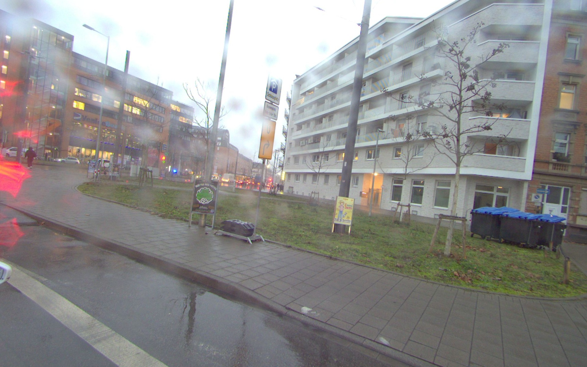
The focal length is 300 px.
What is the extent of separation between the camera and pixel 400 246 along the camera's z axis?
9191 millimetres

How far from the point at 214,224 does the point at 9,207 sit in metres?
5.54

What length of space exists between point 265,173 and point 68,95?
91651 mm

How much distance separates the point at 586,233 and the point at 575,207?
2.17m

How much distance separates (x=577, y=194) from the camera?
22650mm

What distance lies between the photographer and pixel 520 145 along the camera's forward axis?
23806 mm

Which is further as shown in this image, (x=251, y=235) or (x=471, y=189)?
(x=471, y=189)

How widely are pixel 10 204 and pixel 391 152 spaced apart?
29981mm

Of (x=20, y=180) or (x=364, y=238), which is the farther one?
(x=20, y=180)

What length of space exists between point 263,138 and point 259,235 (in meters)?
2.51

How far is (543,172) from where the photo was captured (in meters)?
22.5

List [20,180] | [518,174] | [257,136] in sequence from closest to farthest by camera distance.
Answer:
[257,136], [20,180], [518,174]

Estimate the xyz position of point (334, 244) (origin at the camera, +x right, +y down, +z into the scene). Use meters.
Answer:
(1.11, 1.41, 8.42)

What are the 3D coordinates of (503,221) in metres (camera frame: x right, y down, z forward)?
(9.23, 1.25, 13.33)

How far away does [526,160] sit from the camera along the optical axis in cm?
2254

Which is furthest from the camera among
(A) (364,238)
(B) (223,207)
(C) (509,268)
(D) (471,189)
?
(D) (471,189)

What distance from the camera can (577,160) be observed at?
22.6 metres

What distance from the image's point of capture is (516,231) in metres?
12.7

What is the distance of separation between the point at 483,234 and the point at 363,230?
665 cm

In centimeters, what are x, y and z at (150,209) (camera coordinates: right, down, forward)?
(-481, 56, 1006)

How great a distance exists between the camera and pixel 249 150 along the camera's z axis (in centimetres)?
704

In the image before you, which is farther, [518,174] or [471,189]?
[471,189]

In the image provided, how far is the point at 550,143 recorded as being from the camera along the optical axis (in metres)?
22.7
